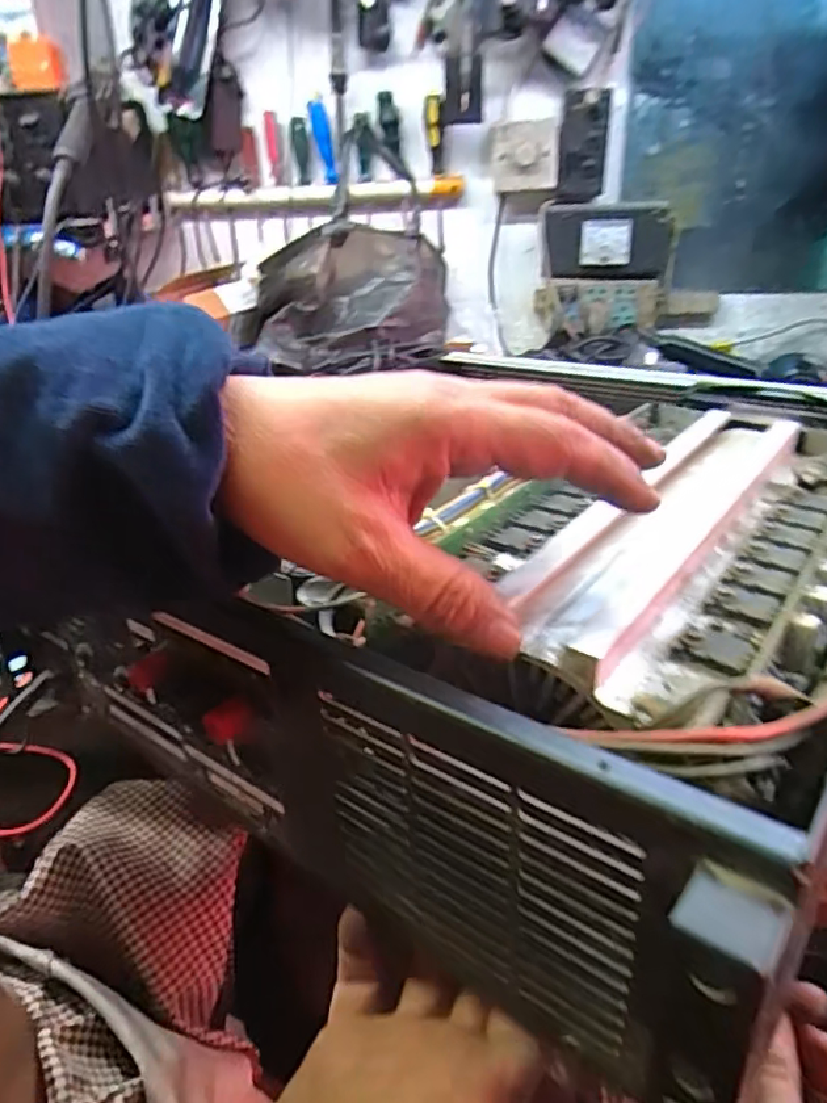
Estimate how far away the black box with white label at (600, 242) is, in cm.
107.1
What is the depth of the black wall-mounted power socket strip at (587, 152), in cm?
101.9
